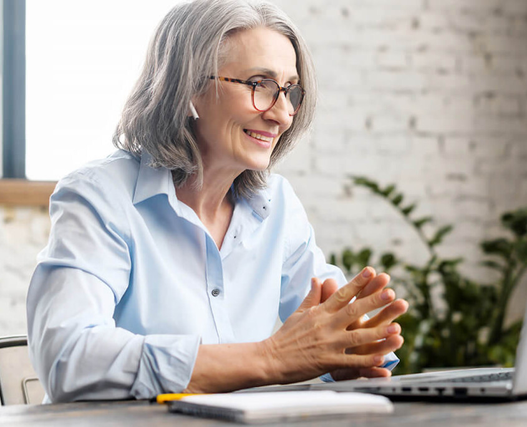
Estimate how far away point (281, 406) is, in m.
0.987
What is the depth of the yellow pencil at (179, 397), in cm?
109.7
